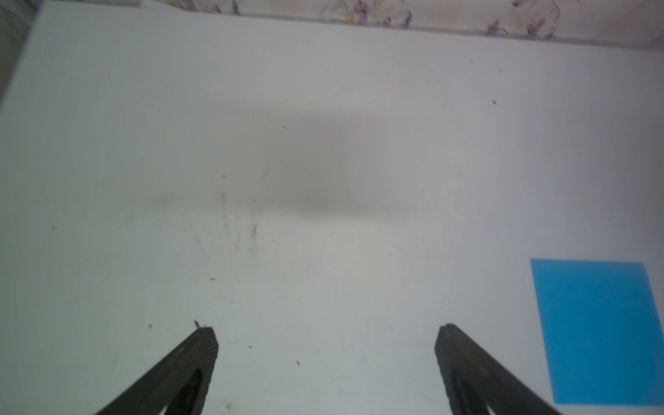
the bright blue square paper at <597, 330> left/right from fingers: Right: 259 mm
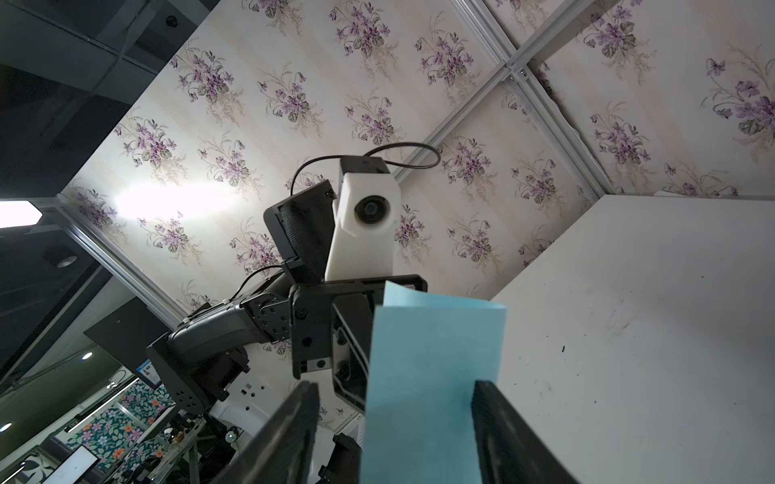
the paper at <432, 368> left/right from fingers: Right: 13 mm
